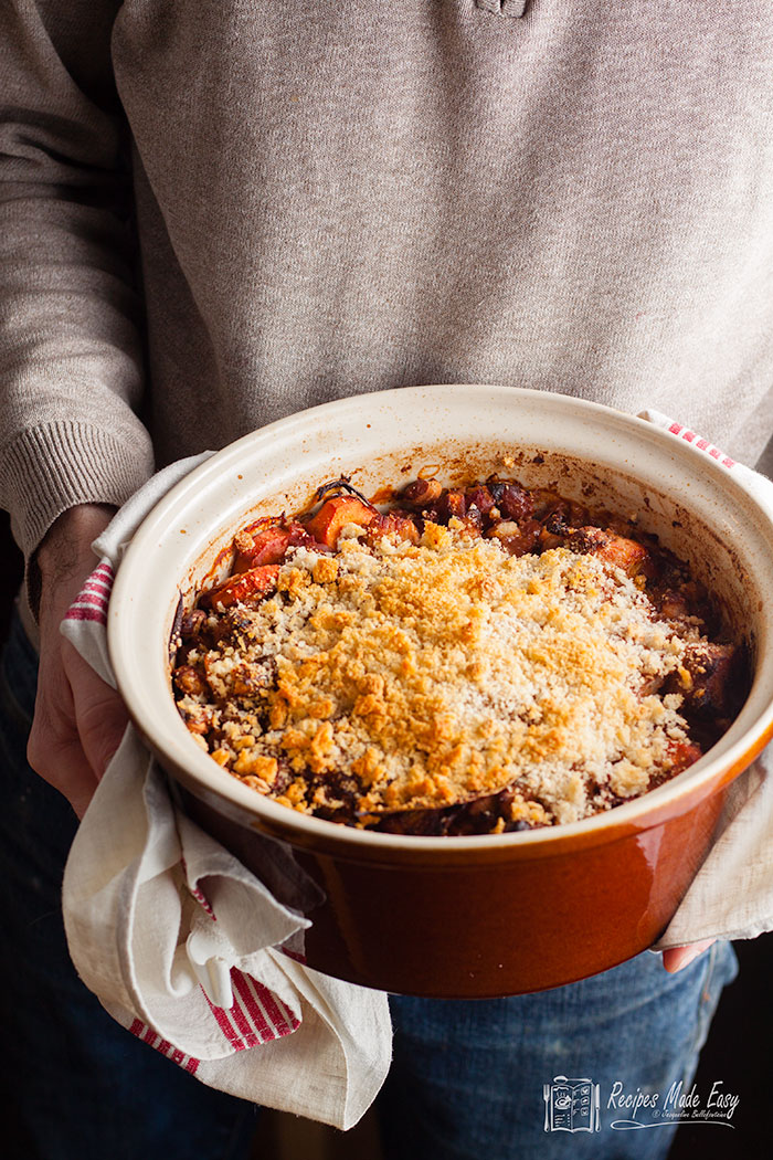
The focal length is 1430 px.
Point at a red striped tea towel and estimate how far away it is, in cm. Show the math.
Pixel: (205, 925)
Edges: (66, 619), (303, 1115)
Size in the image = sqrt((303 - 66)**2 + (1115 - 619)**2) = 550 px
Physical size ~ 21.0 cm
Distance from the camera = focal length * physical size / size in the image = 1430 * 21.0 / 550 = 54.6 cm
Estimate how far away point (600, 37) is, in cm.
62.1
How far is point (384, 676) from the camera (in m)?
0.555
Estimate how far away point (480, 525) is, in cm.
63.9
